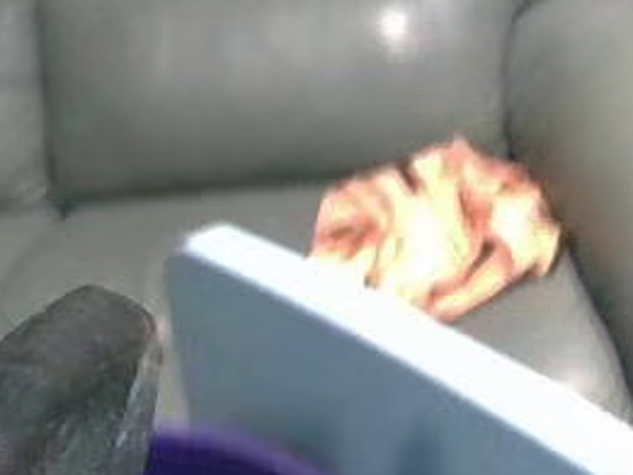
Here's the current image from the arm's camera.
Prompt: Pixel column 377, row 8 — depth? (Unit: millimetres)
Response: That's 1033 mm.

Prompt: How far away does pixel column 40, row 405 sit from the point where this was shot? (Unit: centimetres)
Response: Depth: 7.3 cm.

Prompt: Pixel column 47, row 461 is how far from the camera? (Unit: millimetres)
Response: It's about 71 mm away.

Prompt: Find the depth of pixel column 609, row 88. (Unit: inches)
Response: About 34.4 in.

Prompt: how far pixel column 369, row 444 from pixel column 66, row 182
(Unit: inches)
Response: Around 27.4 in.

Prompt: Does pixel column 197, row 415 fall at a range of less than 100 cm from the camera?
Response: Yes.

